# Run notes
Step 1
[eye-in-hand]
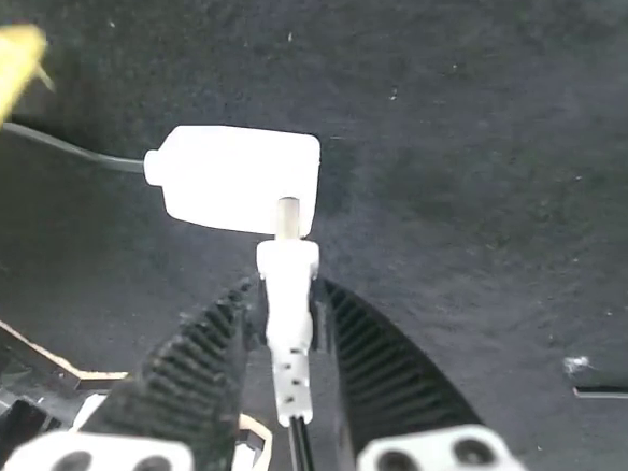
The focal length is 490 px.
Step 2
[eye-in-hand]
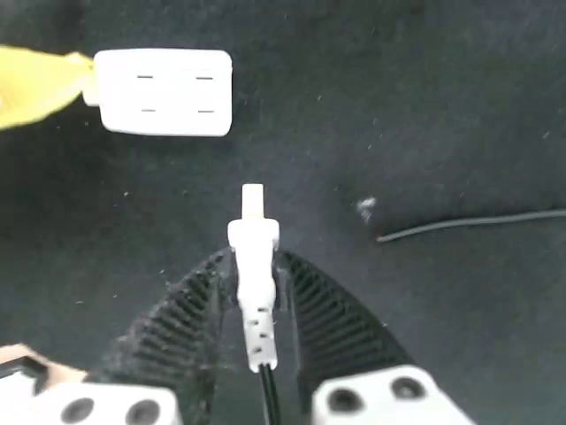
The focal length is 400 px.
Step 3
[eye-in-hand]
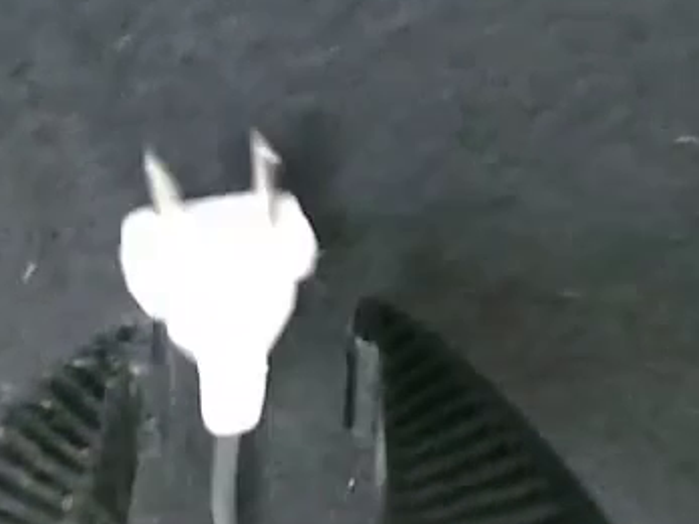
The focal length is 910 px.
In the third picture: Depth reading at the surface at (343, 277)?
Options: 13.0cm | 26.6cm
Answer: 13.0cm
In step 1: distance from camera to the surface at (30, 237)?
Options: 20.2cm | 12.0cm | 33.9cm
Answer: 20.2cm
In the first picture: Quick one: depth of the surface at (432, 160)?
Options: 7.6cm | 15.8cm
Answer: 15.8cm
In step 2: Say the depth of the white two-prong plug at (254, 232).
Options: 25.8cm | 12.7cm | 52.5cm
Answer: 12.7cm
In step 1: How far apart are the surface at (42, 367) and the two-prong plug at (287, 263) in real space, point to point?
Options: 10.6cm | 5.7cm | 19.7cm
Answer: 19.7cm
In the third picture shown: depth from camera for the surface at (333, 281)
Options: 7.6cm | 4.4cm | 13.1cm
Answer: 13.1cm
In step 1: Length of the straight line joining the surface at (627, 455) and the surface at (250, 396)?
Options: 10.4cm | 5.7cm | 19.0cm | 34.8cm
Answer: 19.0cm
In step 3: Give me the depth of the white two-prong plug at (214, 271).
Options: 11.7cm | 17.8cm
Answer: 11.7cm
